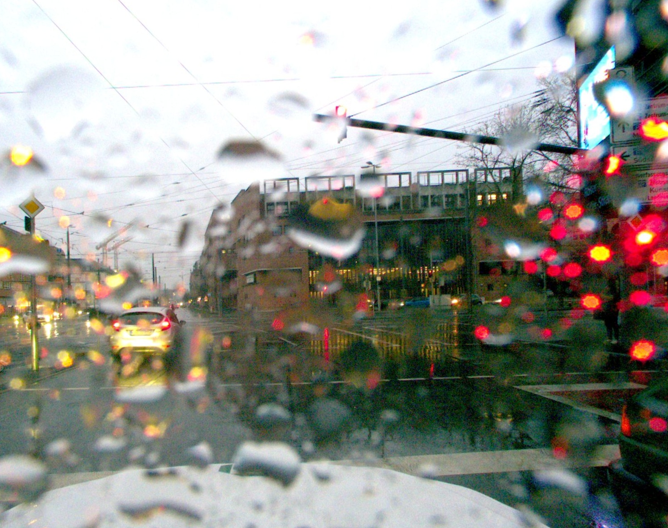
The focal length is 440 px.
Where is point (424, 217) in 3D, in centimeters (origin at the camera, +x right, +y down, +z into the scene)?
(1237, -663, 6991)

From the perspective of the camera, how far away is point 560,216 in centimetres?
1488

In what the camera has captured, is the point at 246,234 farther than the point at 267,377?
Yes

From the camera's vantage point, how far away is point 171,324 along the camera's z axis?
10335 mm

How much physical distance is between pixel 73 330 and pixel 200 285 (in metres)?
68.5

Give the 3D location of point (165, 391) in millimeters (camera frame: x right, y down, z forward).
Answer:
(-4193, 3098, 10011)

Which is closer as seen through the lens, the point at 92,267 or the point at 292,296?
the point at 92,267

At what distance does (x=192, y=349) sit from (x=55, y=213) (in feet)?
15.5

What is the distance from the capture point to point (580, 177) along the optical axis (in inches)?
577

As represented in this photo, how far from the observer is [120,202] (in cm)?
1057

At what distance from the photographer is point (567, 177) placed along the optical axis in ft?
48.4

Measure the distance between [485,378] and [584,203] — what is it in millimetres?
8111

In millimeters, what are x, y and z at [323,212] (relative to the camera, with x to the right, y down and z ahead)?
(-2434, -7611, 68132)

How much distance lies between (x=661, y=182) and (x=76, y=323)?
630 inches

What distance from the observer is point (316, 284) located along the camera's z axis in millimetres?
67086

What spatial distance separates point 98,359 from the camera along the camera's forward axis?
35.6 feet

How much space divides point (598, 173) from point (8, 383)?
16015 millimetres

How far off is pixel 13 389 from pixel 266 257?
59890 millimetres

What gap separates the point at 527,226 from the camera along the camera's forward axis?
15123mm

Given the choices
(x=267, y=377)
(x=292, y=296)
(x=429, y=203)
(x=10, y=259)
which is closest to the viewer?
(x=267, y=377)

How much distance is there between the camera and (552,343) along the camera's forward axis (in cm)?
1570

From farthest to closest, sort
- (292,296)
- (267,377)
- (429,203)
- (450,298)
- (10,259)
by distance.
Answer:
(429,203), (292,296), (450,298), (10,259), (267,377)

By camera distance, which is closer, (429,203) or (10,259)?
(10,259)
